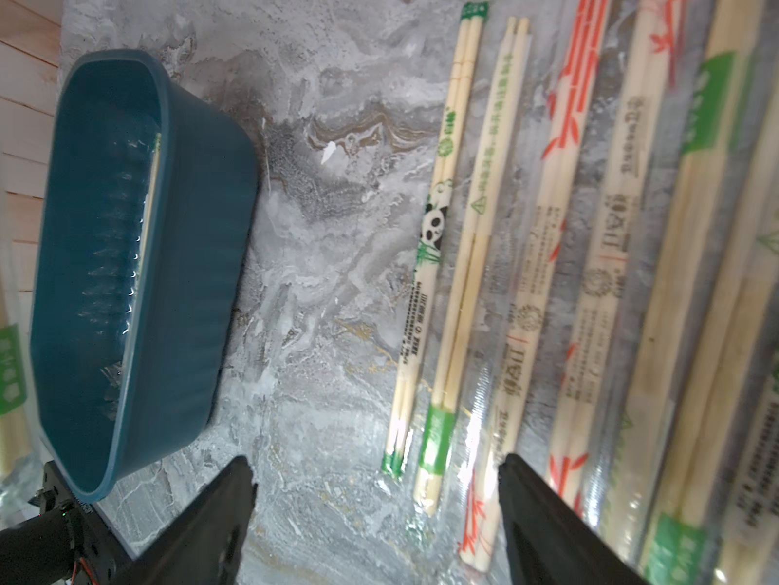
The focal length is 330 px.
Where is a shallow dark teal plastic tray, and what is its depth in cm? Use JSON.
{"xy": [142, 415], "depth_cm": 17.8}
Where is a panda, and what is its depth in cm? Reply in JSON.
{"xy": [434, 218], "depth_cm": 14.7}
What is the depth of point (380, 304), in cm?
16.7
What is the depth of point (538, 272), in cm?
12.6
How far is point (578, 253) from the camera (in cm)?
12.3
